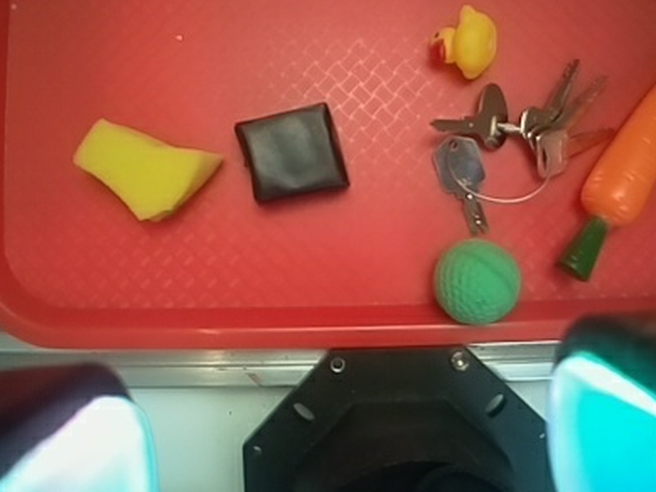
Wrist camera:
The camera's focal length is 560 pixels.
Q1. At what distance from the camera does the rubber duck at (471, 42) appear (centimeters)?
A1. Approximately 29.3 cm

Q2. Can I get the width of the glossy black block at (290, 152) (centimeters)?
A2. Approximately 4.8 cm

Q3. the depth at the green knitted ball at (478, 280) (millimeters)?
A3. Approximately 273 mm

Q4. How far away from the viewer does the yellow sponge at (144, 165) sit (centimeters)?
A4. Approximately 28.6 cm

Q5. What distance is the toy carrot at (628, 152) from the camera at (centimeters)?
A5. Approximately 29.1 cm

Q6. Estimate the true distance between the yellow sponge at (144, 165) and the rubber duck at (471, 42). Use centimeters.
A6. Approximately 18.3 cm

